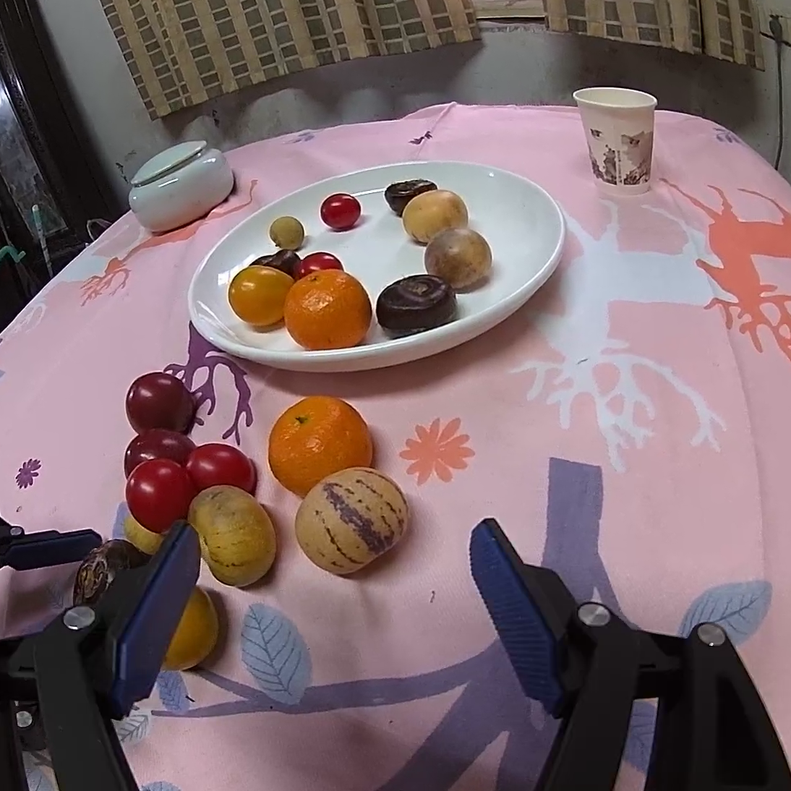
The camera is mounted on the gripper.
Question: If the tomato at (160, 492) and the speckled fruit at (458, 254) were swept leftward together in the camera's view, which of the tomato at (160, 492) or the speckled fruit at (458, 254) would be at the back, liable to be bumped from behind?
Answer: the speckled fruit

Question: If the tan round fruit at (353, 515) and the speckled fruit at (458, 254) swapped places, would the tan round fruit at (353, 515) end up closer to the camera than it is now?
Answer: no

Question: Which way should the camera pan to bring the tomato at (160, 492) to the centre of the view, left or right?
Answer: left

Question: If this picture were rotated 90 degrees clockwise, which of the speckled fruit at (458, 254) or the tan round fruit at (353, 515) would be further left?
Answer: the tan round fruit

